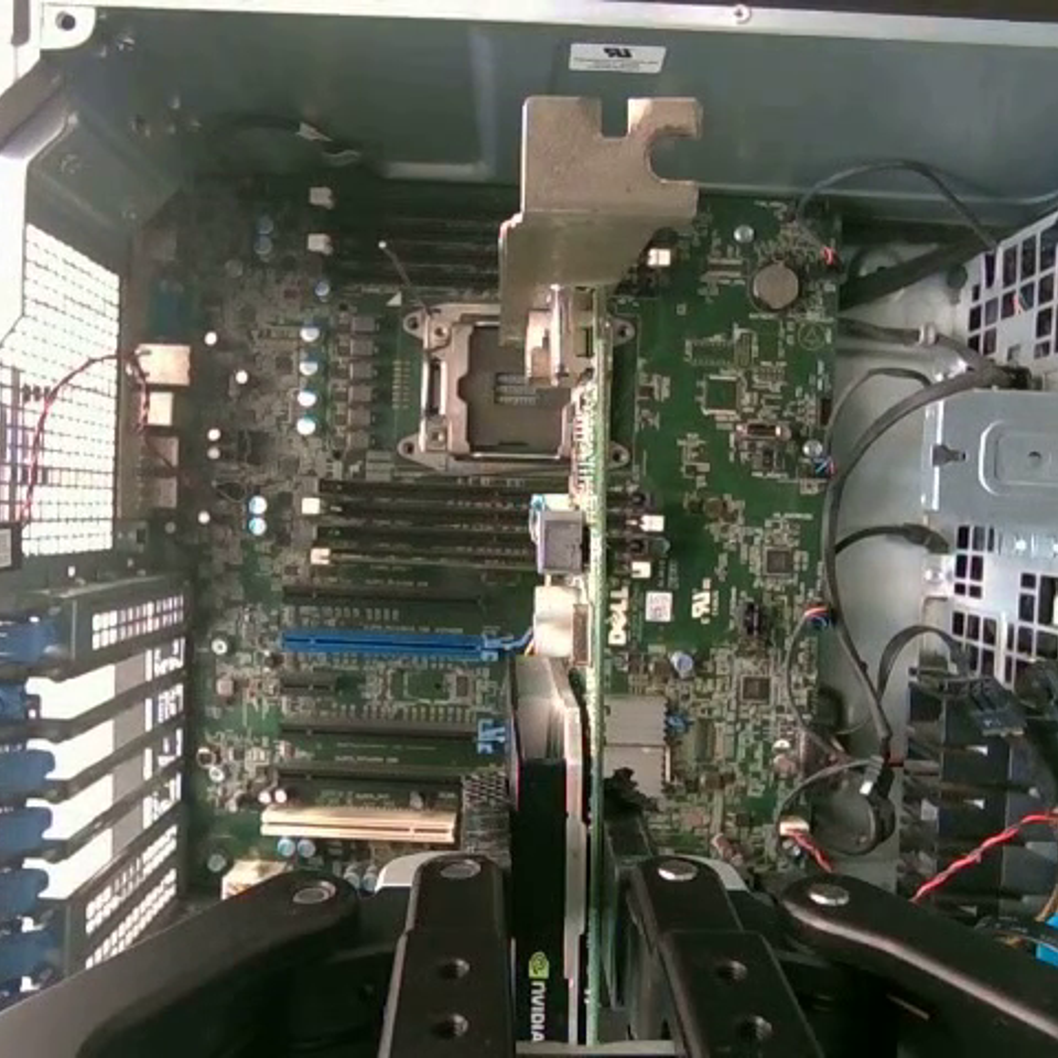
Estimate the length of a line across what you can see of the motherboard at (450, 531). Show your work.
Real size ≈ 29.0 cm
Edges: (164, 531), (812, 531)
Size in pixels = 812 - 164 = 648 px
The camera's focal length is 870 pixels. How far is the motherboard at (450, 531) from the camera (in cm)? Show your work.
Distance = focal length × real size / size in pixels = 870 × 29.0 / 648 = 38.9 cm
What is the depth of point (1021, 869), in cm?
31.6
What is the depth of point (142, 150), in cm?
30.9
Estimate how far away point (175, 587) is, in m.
0.373
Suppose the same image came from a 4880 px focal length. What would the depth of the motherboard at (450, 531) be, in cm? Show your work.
Distance = focal length × real size / size in pixels = 4880 × 29.0 / 648 = 218.4 cm
